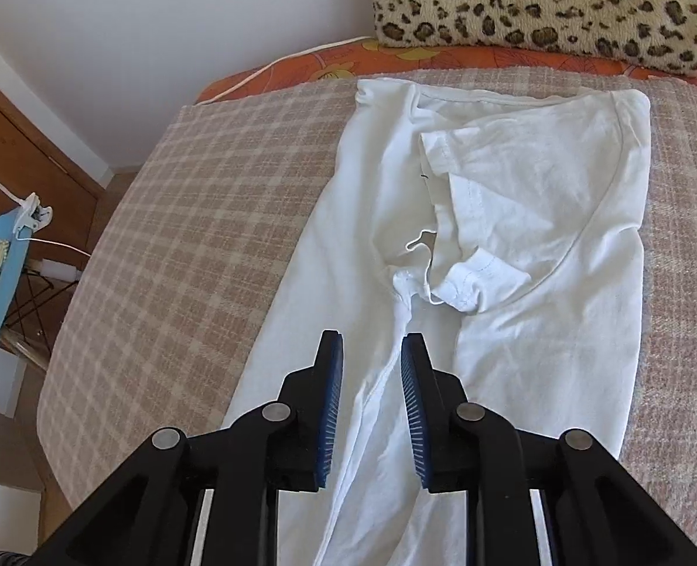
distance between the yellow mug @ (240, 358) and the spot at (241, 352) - Not in the image
white T-shirt pixel - (540, 246)
